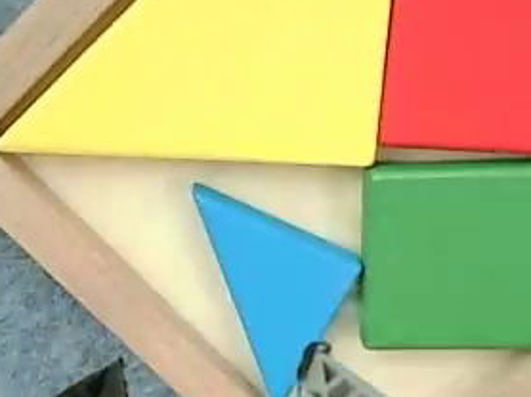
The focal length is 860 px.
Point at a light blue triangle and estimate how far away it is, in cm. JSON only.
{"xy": [274, 273], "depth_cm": 16.1}
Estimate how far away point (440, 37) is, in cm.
14.4
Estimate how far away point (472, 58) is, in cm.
14.5
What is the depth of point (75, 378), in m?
0.181
